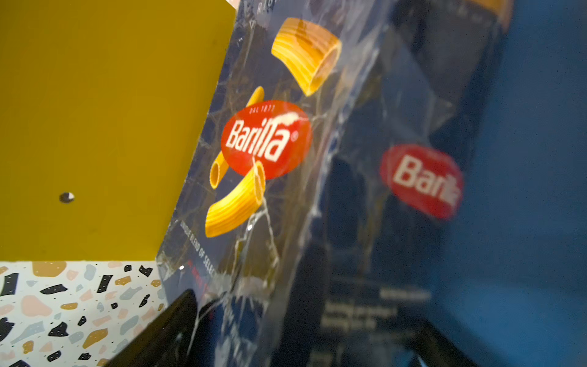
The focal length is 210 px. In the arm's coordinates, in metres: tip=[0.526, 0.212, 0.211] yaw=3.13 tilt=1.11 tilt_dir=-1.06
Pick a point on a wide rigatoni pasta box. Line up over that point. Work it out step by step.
Wide rigatoni pasta box: at (315, 75)
Spot straight below the gripper: (286, 299)
Error right in the picture ~ 0.044 m
Error up in the picture ~ 0.072 m
Picture right, in the arm's axes = (cos(yaw), sin(yaw)) = (cos(3.13), sin(3.13)) = (-1.000, 0.012)
Picture up, in the arm's axes = (-sin(yaw), cos(yaw)) = (-0.012, -1.000)
Move = error right * picture right + error up * picture up = 0.044 * (-1.000, 0.012) + 0.072 * (-0.012, -1.000) = (-0.045, -0.071) m
Target = tip + move = (0.526, 0.212) + (-0.045, -0.071) = (0.481, 0.141) m
Distance to move = sqrt((-0.045)**2 + (-0.071)**2) = 0.084 m
Already lined up (within 0.02 m)? 0.084 >= 0.02, so no
